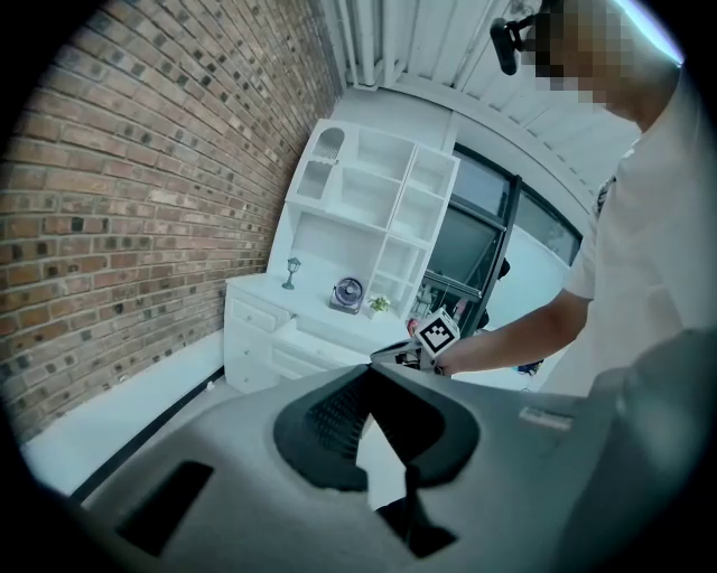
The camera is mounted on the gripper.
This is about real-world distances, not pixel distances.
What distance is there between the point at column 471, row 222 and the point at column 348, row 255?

1.345 metres.

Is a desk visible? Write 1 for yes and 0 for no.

1

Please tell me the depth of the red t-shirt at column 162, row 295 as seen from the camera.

This image doesn't seem to have a red t-shirt in it.

